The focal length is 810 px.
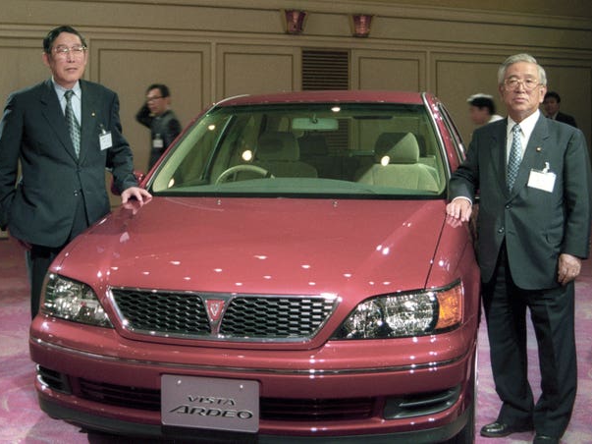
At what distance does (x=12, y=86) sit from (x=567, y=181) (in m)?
7.48

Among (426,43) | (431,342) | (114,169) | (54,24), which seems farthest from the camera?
(426,43)

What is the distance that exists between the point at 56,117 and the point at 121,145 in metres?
0.33

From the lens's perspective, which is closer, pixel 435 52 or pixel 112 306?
pixel 112 306

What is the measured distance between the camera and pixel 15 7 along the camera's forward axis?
345 inches

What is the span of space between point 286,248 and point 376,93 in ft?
4.44

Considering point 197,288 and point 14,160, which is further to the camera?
point 14,160

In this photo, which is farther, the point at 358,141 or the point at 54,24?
the point at 54,24

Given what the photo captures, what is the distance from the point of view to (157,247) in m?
2.47

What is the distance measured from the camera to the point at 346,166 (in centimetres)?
322

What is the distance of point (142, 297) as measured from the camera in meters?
2.26

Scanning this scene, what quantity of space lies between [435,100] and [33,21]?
21.4ft

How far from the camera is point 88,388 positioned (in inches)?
91.9

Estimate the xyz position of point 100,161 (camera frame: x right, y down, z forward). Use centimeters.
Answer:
(-77, -24, 319)

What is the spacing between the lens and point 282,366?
6.88ft

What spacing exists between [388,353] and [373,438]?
24 centimetres

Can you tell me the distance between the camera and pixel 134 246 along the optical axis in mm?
2496

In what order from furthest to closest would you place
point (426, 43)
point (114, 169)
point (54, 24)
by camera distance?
point (426, 43) > point (54, 24) > point (114, 169)

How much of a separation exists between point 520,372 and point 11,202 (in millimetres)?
1994

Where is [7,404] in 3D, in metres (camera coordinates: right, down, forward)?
(-1.18, 0.74, 3.29)

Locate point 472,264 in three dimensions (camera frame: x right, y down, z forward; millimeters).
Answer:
(559, 135, 2553)

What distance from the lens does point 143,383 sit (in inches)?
86.1

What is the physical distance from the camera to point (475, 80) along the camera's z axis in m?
11.0
